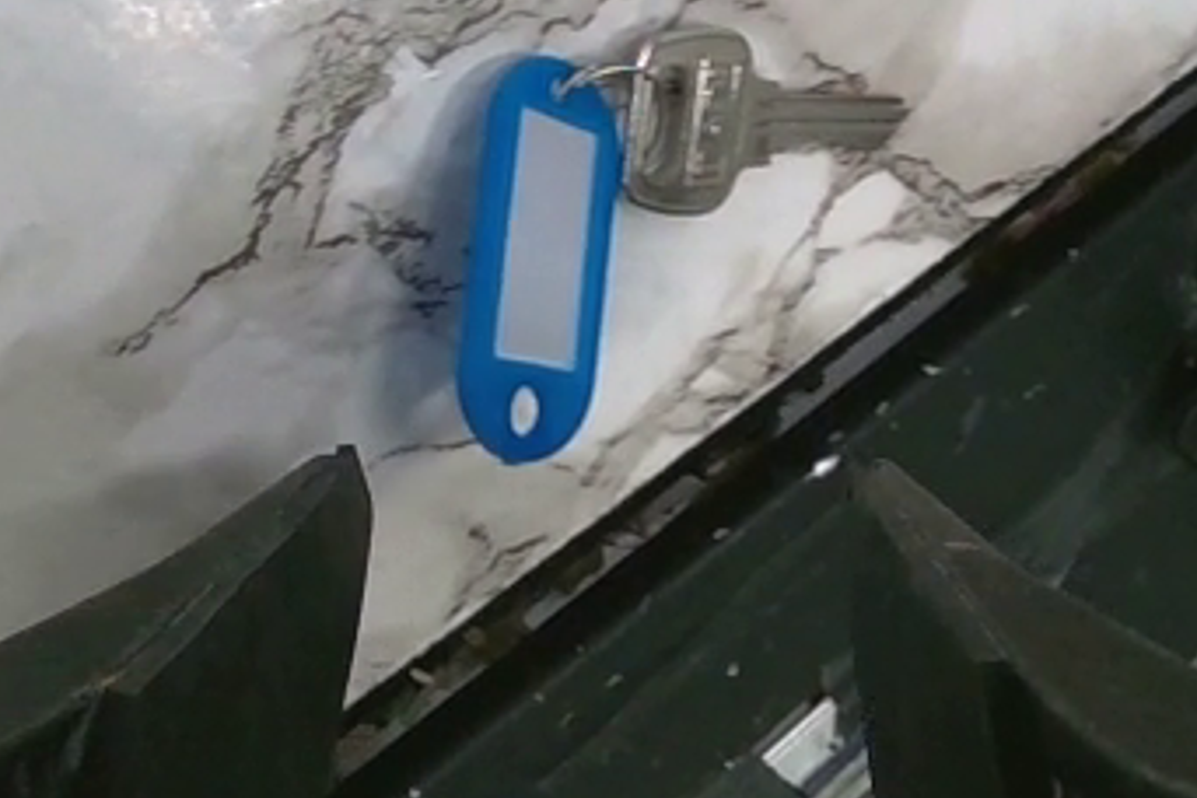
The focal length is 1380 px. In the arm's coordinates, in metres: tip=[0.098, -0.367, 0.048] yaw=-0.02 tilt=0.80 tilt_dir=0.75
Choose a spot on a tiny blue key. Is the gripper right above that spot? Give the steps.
Tiny blue key: pixel (537, 267)
Where the gripper would land: (517, 438)
Offset right in the picture: about 0.008 m
Offset up in the picture: about 0.018 m
Picture right, in the arm's axes = (cos(yaw), sin(yaw)) = (cos(-0.02), sin(-0.02)) = (1.000, -0.020)
Picture up, in the arm's axes = (-sin(yaw), cos(yaw)) = (0.020, 1.000)
Move = offset right * picture right + offset up * picture up = 0.008 * (1.000, -0.020) + 0.018 * (0.020, 1.000) = (0.008, 0.018) m
New position = tip + move = (0.098, -0.367) + (0.008, 0.018) = (0.106, -0.349) m
Length of the move = sqrt(0.008^2 + 0.018^2) = 0.01970 m
Lined up (within 0.02 m)? 0.01970 < 0.02, so yes
